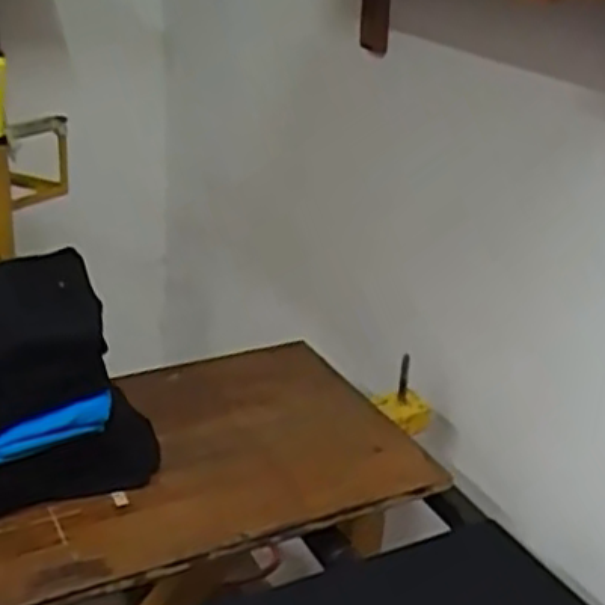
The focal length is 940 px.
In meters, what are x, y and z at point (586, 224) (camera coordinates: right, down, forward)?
(0.388, -0.107, 1.268)

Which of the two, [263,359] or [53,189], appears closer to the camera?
[263,359]

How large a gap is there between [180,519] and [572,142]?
769 millimetres

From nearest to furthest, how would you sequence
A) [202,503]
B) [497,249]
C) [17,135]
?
[202,503] → [497,249] → [17,135]

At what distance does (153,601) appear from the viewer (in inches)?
51.75

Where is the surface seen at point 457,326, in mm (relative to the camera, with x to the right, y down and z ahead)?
(262, 41, 1571)

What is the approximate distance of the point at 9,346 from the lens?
971mm

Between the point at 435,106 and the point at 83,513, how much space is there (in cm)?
73.8

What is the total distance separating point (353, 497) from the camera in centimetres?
110.8

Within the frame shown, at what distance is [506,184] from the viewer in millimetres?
1425

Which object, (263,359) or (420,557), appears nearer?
(420,557)

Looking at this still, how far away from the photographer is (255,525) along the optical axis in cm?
106.5

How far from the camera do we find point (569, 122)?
1333 millimetres

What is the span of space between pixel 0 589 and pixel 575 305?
0.827m

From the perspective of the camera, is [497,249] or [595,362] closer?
[595,362]

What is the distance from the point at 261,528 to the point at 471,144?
668mm

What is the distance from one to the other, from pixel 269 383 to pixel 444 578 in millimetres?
431

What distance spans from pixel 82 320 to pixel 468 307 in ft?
2.472

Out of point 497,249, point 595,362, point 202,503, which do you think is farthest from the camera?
point 497,249

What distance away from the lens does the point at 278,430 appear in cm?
128.8

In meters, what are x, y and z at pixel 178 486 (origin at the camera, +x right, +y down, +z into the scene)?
(-0.145, 0.216, 1.112)

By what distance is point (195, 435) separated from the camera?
1.248m

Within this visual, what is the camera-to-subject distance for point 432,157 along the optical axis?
1.424 metres
